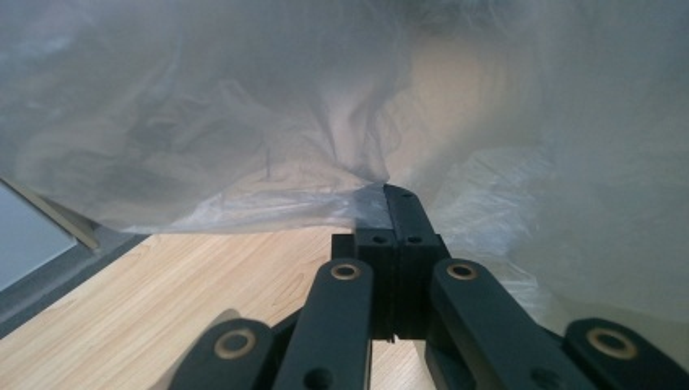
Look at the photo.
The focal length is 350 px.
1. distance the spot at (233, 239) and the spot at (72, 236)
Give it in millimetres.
1262 mm
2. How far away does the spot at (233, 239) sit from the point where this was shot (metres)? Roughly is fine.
0.36 m
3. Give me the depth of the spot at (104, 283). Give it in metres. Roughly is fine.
0.36 m
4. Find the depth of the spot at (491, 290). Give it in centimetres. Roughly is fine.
7 cm
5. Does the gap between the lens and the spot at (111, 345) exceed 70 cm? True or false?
false
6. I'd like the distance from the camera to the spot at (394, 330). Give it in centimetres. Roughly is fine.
9 cm
